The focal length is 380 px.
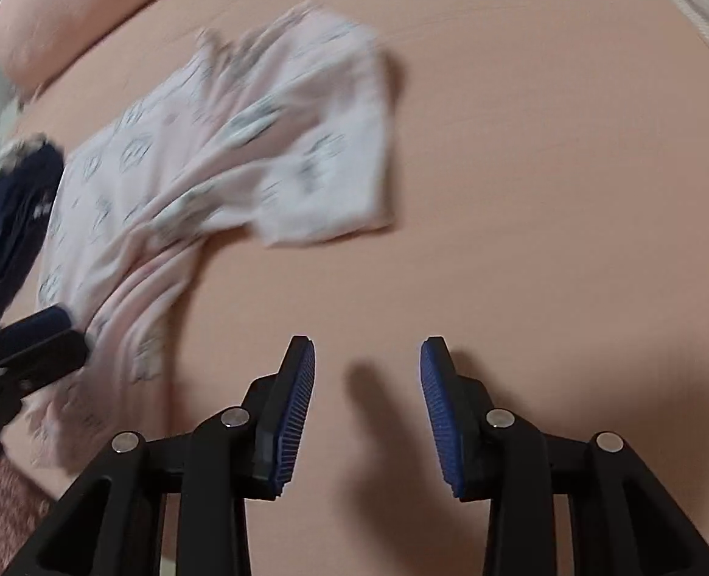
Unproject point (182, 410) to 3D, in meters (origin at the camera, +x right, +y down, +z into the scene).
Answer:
(-0.092, 0.067, 0.179)

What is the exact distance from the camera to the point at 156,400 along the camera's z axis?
0.620ft

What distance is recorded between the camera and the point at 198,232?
211mm

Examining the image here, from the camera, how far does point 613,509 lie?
1.92 inches

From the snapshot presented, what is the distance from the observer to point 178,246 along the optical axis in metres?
0.214

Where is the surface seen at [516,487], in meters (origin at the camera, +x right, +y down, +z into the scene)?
(0.030, 0.038, 0.058)

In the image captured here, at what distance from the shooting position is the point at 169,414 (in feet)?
0.598

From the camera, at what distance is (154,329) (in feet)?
0.659

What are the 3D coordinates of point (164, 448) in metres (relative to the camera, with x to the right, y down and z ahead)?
(-0.044, 0.038, 0.073)

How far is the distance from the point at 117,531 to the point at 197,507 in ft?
0.056

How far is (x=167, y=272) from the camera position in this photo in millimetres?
208

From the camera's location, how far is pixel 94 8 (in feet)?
1.816

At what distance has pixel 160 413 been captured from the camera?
18.6 cm
